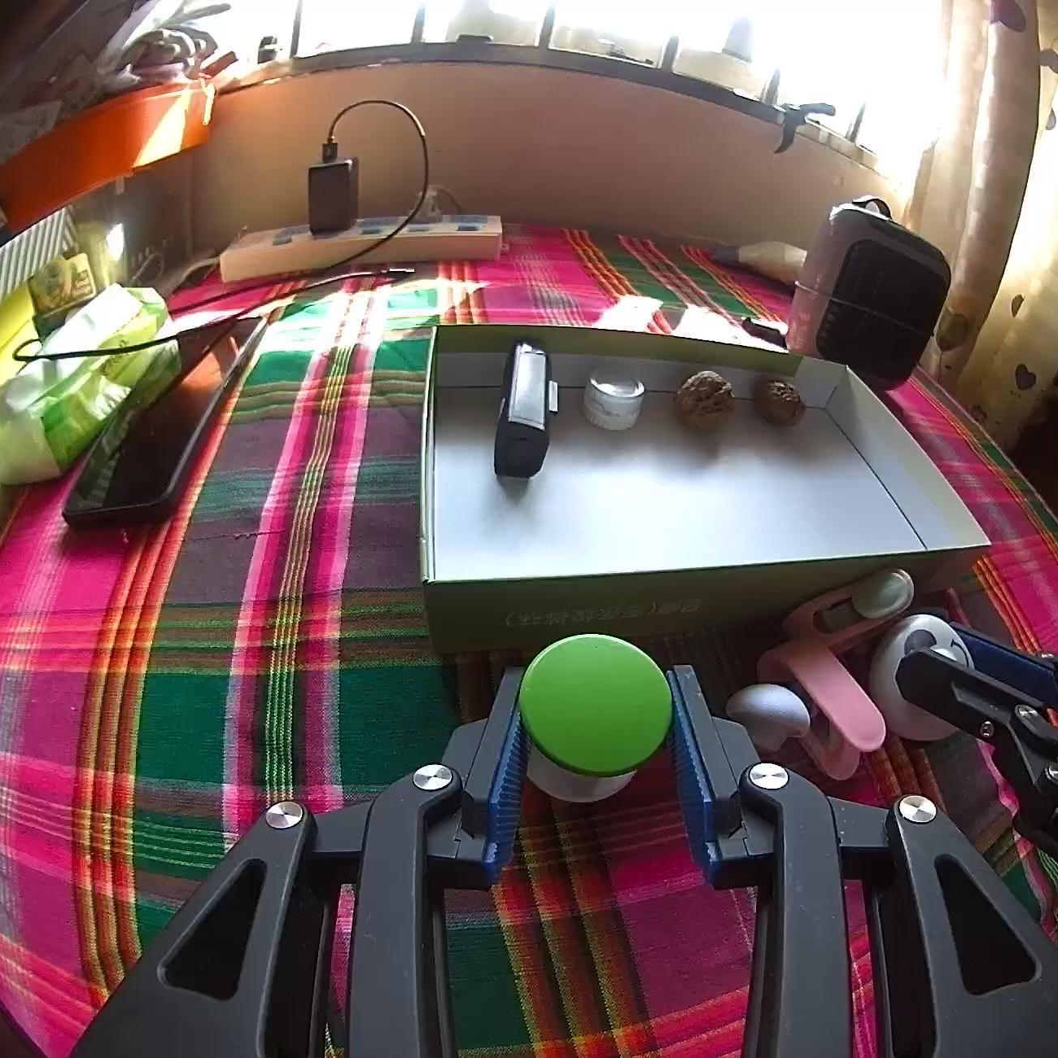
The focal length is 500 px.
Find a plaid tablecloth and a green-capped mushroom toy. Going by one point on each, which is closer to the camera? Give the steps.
Plaid tablecloth: pixel (190, 651), depth ≈ 12.1 cm
Green-capped mushroom toy: pixel (593, 704), depth ≈ 10.1 cm
Comparison: 10.1 < 12.1
Answer: green-capped mushroom toy
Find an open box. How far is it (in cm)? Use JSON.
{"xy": [679, 607], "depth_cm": 15.1}
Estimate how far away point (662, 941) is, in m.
0.10
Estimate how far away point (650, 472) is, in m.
0.21
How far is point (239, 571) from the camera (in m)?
0.14
